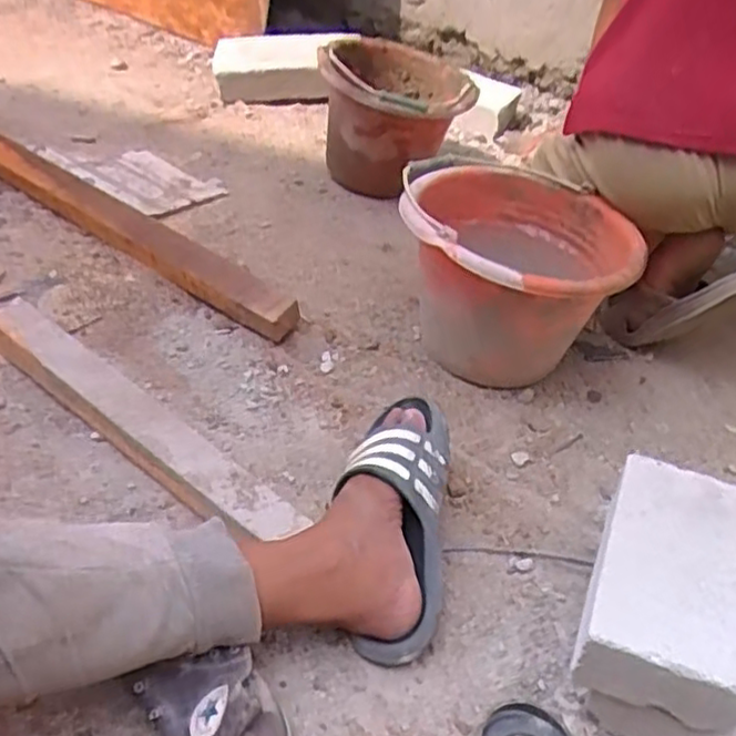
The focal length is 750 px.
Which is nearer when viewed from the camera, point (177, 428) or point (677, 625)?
point (677, 625)

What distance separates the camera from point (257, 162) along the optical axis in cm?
142.3

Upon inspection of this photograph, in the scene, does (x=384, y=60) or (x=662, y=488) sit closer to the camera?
(x=662, y=488)

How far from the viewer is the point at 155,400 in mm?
876

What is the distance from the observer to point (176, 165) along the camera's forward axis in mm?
1383

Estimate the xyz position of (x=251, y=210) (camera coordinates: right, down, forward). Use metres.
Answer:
(-0.194, -0.263, 1.239)

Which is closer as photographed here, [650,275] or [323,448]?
[323,448]

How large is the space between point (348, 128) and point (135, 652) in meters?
0.919

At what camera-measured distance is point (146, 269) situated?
1.073 metres

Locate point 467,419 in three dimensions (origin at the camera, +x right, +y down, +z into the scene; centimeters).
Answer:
(12.2, 6.3, 91.7)

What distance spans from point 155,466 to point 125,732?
260 mm

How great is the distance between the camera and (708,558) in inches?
23.74

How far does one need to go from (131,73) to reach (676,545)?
155.3 cm

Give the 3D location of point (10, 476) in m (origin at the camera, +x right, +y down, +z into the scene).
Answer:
(-0.374, 0.113, 0.779)

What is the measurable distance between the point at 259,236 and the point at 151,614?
2.467 ft

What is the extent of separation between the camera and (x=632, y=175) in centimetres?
90.0

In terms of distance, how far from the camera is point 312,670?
660 millimetres

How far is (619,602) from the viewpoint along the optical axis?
56.8cm

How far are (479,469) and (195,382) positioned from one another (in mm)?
354

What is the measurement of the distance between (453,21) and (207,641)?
1625mm

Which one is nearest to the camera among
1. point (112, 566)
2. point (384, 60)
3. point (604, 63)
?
point (112, 566)

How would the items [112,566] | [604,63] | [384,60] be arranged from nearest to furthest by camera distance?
[112,566] → [604,63] → [384,60]

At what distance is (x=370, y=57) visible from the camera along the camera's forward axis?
130.7 centimetres
